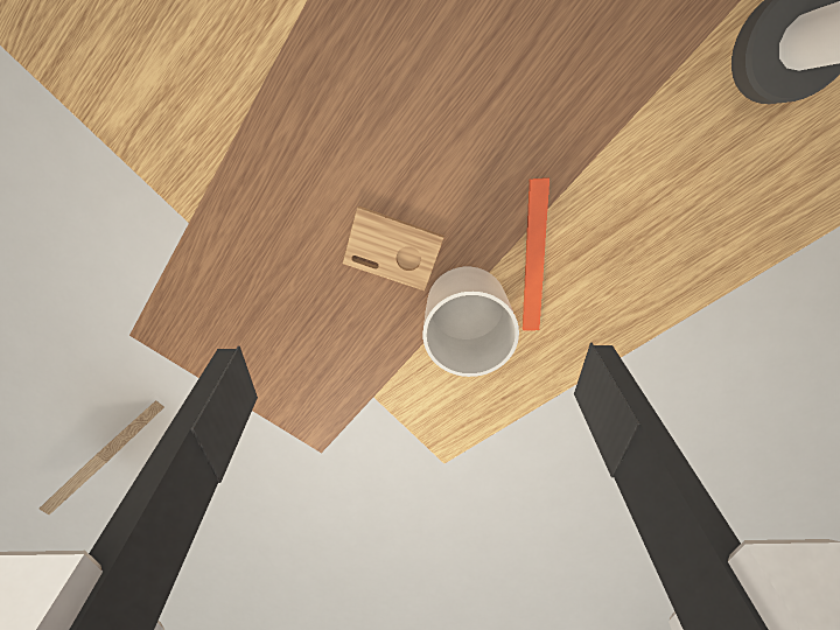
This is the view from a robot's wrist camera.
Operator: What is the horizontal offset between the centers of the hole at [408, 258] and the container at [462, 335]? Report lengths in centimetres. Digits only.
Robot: 9
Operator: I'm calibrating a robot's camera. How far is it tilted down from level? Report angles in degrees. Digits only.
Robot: 66
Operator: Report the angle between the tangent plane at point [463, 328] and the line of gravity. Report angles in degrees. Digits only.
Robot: 90
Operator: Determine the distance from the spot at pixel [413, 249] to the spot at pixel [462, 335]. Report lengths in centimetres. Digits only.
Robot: 12
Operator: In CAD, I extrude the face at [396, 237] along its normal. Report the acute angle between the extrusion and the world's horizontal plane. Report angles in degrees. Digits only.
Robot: 90
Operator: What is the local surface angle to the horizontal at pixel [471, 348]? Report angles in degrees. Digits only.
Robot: 89
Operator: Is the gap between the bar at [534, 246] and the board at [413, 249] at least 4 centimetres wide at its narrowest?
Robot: yes
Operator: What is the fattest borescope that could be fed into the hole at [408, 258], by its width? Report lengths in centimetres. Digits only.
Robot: 3
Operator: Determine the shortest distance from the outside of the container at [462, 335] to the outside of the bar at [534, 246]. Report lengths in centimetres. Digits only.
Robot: 2
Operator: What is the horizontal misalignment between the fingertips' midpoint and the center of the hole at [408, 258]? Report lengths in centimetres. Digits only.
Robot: 7
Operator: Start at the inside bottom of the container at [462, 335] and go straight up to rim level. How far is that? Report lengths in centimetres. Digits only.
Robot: 7
